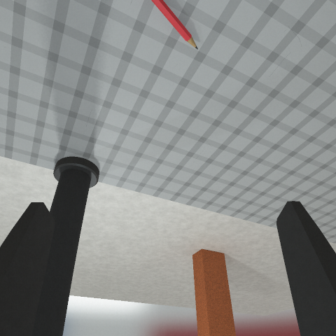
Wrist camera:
[request] does the pencil fall within 70 cm of gripper tips
True or false?
[reply] true
